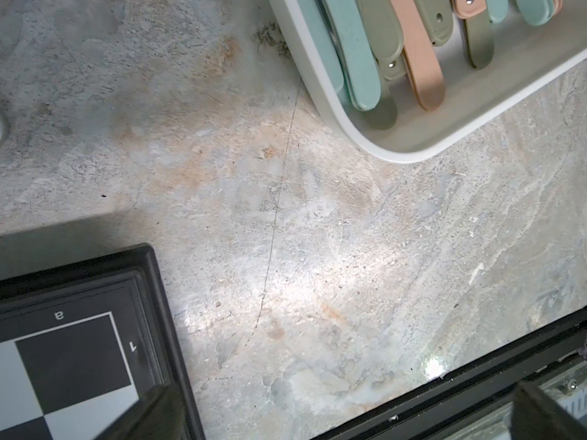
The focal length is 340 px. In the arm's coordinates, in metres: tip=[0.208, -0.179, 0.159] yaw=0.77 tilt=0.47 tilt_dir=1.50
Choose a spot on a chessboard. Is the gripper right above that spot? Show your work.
Chessboard: at (0, 379)
Where the gripper would land: (263, 250)
Gap right in the image ≈ -0.128 m
Gap up in the image ≈ -0.035 m
Image right, in the arm's axes = (cos(yaw), sin(yaw)) = (cos(0.77), sin(0.77)) = (0.718, 0.696)
Image up, in the arm's axes = (-sin(yaw), cos(yaw)) = (-0.696, 0.718)
Move = gap right × image right + gap up × image up = -0.128 × (0.718, 0.696) + (-0.035) × (-0.696, 0.718) = (-0.068, -0.114) m
Goal = tip + move = (0.208, -0.179) + (-0.068, -0.114) = (0.140, -0.293) m
Distance to move = √((-0.068)² + (-0.114)²) = 0.133 m
Lined up (within 0.02 m)? 0.133 ≥ 0.02, so no
